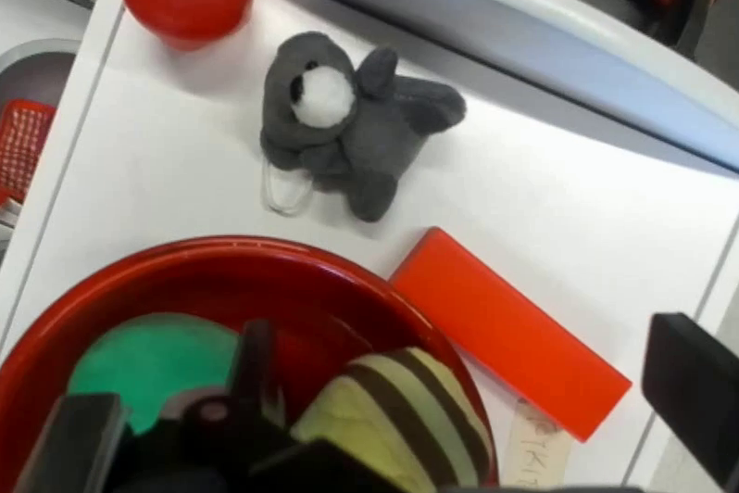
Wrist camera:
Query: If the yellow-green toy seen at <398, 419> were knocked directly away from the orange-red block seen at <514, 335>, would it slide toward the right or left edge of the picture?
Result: left
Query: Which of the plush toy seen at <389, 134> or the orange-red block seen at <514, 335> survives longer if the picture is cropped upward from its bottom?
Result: the plush toy
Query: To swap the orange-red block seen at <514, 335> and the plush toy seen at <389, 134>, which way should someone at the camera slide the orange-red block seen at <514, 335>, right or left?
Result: left
